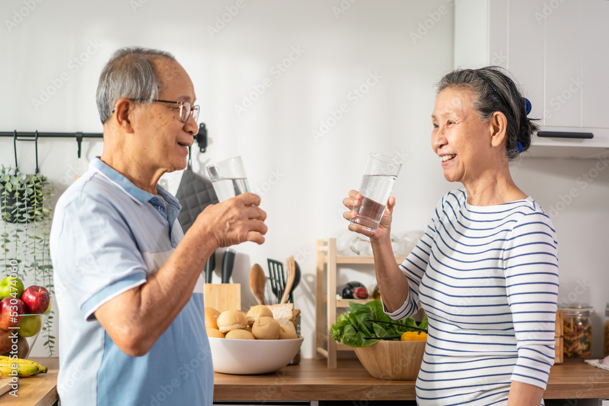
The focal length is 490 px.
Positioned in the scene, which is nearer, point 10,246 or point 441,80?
point 441,80

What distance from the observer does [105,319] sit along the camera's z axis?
30.0 inches

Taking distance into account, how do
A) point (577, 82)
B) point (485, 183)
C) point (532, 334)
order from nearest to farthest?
point (532, 334), point (485, 183), point (577, 82)

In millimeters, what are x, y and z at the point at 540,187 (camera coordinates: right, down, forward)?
(1051, -71, 2197)

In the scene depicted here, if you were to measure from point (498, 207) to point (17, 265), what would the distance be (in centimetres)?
176

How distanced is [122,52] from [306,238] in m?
1.23

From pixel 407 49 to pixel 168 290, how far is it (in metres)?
1.73

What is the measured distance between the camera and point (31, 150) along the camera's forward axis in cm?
198

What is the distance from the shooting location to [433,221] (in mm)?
1354

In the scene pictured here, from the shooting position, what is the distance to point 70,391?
2.83 ft

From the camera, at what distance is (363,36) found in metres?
2.14

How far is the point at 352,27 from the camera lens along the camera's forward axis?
214 cm

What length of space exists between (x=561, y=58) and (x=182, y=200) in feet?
5.14

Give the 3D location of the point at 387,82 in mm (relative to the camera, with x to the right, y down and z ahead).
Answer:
(360, -526, 2150)

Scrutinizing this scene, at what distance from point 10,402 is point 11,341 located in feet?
1.15

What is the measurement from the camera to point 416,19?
7.11 ft

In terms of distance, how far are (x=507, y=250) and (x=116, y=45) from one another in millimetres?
1714

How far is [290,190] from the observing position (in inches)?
82.7

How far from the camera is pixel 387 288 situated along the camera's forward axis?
133cm

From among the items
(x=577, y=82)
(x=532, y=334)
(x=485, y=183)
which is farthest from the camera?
(x=577, y=82)

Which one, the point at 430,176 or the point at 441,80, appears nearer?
the point at 441,80

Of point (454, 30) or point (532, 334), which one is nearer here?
point (532, 334)

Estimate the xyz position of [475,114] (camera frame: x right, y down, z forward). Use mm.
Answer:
(412, -212, 1187)
